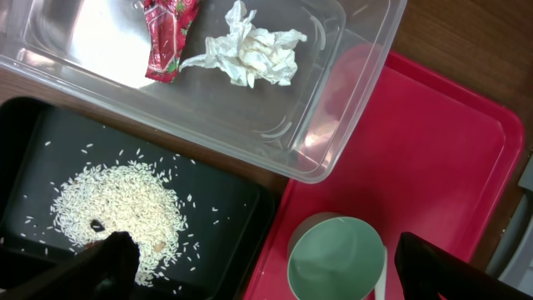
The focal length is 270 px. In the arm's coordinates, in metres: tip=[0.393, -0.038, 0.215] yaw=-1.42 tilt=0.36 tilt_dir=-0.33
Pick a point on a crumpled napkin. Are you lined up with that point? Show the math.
Crumpled napkin: at (249, 51)
Going straight down, the gripper lands at: (232, 153)
Offset right in the image ≈ 0.015 m
Offset up in the image ≈ 0.108 m
Image right, in the arm's axes = (cos(yaw), sin(yaw)) = (cos(-1.42), sin(-1.42)) = (0.150, -0.989)
Image up, in the arm's axes = (-sin(yaw), cos(yaw)) = (0.989, 0.150)
Move = offset right × image right + offset up × image up = 0.015 × (0.150, -0.989) + 0.108 × (0.989, 0.150) = (0.109, 0.001) m
New position = tip + move = (0.393, -0.038) + (0.109, 0.001) = (0.502, -0.037) m
Length of the move = √(0.109² + 0.001²) = 0.109 m
Lined up (within 0.02 m)? 0.109 ≥ 0.02, so no
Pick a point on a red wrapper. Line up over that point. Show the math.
Red wrapper: at (166, 33)
Going straight down, the gripper lands at: (232, 153)
Offset right in the image ≈ -0.065 m
Offset up in the image ≈ 0.124 m
Image right, in the arm's axes = (cos(yaw), sin(yaw)) = (cos(-1.42), sin(-1.42)) = (0.150, -0.989)
Image up, in the arm's axes = (-sin(yaw), cos(yaw)) = (0.989, 0.150)
Move = offset right × image right + offset up × image up = -0.065 × (0.150, -0.989) + 0.124 × (0.989, 0.150) = (0.113, 0.083) m
New position = tip + move = (0.393, -0.038) + (0.113, 0.083) = (0.506, 0.045) m
Length of the move = √(0.113² + 0.083²) = 0.140 m
Already lined up (within 0.02 m)? 0.140 ≥ 0.02, so no
